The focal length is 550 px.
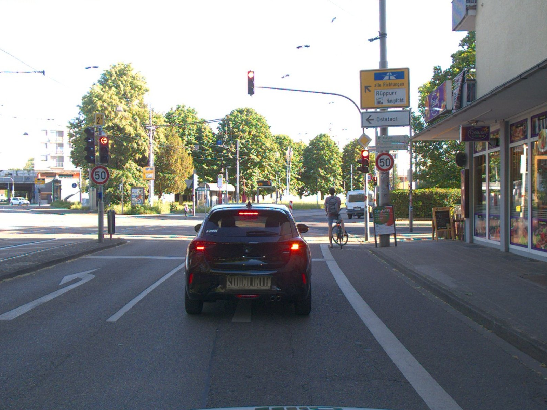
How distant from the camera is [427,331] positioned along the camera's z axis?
6605mm

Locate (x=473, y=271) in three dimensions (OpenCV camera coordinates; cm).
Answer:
(377, 119, 1046)

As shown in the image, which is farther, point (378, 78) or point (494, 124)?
point (378, 78)

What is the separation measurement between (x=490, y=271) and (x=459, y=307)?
2.68 meters

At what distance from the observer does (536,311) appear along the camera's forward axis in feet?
22.9

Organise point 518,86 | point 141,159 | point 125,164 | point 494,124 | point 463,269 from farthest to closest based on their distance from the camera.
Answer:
point 141,159
point 125,164
point 494,124
point 463,269
point 518,86

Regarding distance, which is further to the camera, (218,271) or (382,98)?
(382,98)

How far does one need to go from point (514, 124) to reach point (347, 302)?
25.4ft

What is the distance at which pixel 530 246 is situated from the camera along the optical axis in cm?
1255

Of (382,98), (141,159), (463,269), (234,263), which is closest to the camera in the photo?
(234,263)

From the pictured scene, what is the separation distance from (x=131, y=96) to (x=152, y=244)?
143 feet

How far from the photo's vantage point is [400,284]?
32.9 ft

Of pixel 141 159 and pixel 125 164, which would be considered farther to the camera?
pixel 141 159

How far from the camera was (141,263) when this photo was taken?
1295 cm

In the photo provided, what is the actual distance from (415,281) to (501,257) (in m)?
3.23

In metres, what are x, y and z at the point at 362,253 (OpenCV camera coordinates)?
(2.56, 1.32, 15.86)

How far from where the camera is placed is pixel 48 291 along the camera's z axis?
886 cm

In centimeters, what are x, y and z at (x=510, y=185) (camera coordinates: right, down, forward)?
(587, -46, 1373)

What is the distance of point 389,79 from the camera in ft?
57.4

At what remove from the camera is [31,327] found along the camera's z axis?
21.4ft

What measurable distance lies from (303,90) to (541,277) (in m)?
13.0

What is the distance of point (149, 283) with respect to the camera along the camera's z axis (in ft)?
32.7

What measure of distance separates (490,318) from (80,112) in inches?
2189
